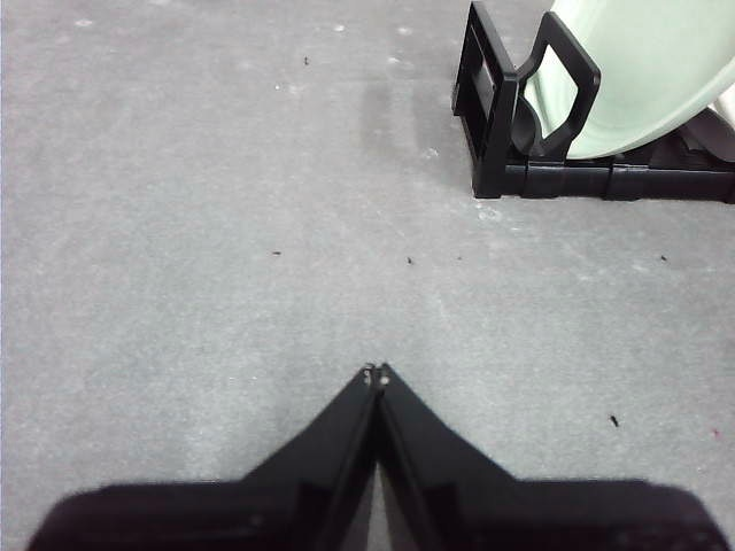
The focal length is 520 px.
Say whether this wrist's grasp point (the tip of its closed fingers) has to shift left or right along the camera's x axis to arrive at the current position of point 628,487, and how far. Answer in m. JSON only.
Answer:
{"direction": "right", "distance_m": 0.027}

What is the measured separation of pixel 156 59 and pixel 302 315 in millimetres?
306

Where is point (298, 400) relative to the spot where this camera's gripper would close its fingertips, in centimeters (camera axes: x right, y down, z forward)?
(-3.3, 2.6, 8.7)

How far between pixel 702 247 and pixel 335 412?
284 millimetres

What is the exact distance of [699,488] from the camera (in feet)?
0.66

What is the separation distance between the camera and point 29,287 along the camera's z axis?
0.833ft

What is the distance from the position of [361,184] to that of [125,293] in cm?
15.0

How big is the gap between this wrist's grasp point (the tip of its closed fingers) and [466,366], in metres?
0.11

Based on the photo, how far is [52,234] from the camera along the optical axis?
280 mm

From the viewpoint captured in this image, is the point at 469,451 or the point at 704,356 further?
the point at 704,356

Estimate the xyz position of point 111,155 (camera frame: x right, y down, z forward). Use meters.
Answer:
(-0.168, -0.077, 0.334)

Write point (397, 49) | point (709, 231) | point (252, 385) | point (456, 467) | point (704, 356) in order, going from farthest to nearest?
1. point (397, 49)
2. point (709, 231)
3. point (704, 356)
4. point (252, 385)
5. point (456, 467)

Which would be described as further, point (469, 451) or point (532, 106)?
point (532, 106)

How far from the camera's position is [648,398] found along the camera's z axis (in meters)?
0.23

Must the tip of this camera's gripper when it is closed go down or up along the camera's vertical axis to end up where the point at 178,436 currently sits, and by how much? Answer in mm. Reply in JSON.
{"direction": "down", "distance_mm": 36}

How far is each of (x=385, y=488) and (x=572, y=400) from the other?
0.14 m

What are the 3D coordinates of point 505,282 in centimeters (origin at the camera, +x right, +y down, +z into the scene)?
(6.9, 0.4, 27.5)

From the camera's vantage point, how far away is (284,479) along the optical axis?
0.08 meters

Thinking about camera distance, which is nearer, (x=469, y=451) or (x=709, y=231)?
(x=469, y=451)

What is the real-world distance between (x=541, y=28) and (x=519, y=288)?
0.21 m

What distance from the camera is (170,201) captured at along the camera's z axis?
0.31 meters

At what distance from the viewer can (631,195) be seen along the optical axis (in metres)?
0.33

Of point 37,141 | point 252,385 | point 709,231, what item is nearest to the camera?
point 252,385

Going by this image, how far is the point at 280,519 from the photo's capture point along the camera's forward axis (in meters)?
0.05

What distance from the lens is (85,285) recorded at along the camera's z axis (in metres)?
0.26

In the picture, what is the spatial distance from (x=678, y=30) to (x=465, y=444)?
0.32 meters

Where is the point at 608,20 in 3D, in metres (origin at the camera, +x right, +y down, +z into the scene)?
(0.156, -0.173, 0.353)
